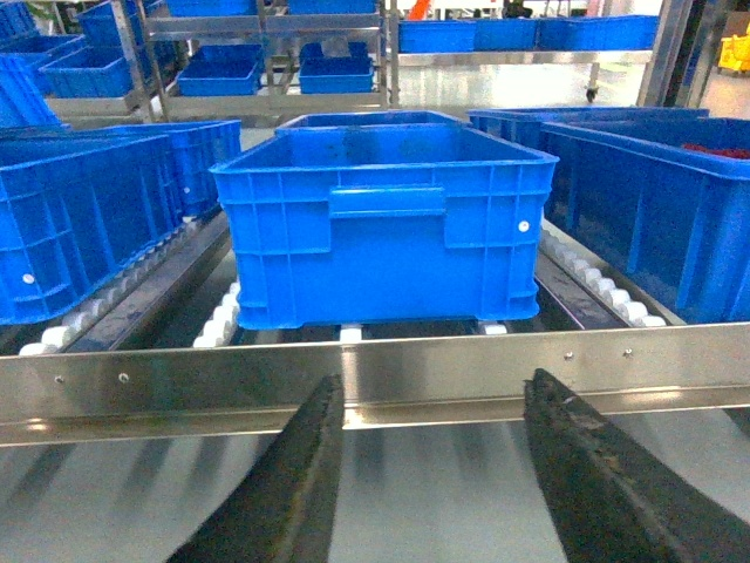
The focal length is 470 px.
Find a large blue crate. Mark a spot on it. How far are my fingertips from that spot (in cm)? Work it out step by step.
Where the fingertips would meet: pixel (425, 396), depth ~ 10.1 cm
Large blue crate: pixel (410, 222), depth ~ 43.2 cm
Ahead = object depth - fingertip depth = 43.2 - 10.1 = 33.1 cm
Right of the fingertips ~ 1.6 cm
Down from the fingertips ~ -8.6 cm
Distance = sqrt(ahead**2 + right**2 + down**2) = sqrt(33.1**2 + 1.6**2 + (-8.6)**2) = 34.2 cm
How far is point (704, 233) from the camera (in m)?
0.452
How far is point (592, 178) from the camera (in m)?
0.673
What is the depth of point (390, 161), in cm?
82.1
